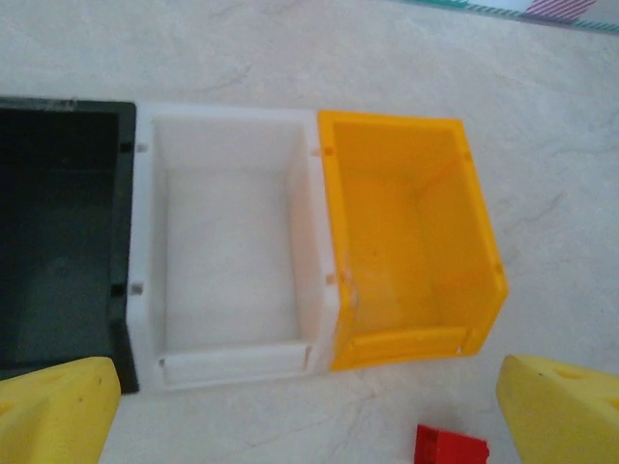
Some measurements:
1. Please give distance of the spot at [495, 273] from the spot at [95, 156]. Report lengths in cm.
Roughly 30.1cm.
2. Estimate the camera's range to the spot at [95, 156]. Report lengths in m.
Around 0.281m.
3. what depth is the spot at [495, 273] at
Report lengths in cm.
I'd estimate 26.0cm.
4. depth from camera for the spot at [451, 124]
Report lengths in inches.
Estimated at 11.7in.
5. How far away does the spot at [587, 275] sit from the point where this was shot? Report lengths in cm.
Depth: 37.4cm.
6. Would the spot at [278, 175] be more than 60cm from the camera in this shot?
No
